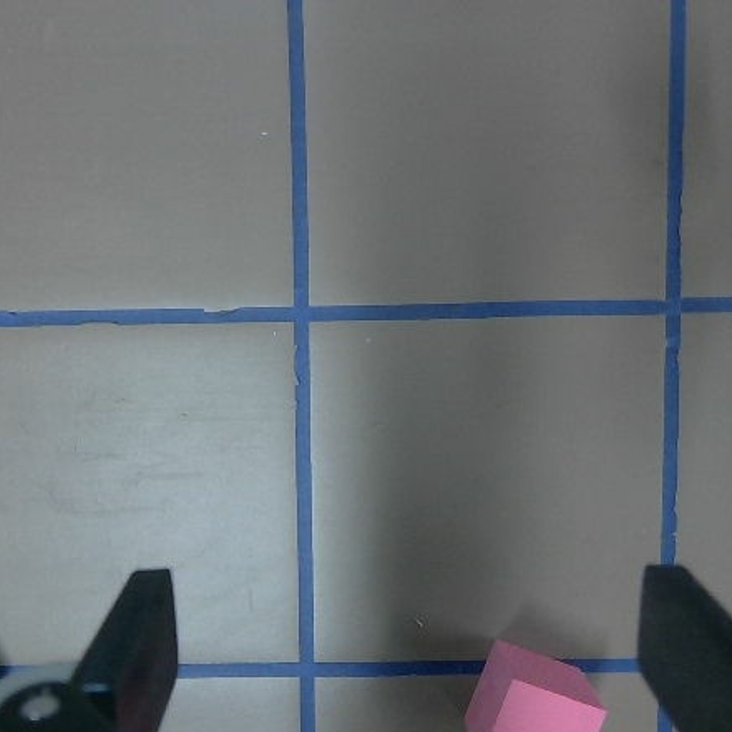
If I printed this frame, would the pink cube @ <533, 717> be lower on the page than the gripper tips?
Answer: Yes.
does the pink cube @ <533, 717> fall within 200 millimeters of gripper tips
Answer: No.
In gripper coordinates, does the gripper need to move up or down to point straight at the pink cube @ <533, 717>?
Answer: Down.
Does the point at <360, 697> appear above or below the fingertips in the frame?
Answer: Below.
